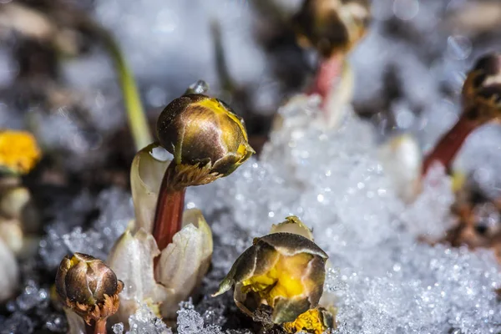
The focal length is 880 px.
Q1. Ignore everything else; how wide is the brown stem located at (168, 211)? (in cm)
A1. 0.3 cm

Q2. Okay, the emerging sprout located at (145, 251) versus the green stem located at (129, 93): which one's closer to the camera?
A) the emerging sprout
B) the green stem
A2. A

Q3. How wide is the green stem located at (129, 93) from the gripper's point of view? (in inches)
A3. 0.1 in

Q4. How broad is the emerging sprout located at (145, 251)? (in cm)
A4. 1.3 cm

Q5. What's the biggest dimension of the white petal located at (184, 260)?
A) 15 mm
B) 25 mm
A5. A

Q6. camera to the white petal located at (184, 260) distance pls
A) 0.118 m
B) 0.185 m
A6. A

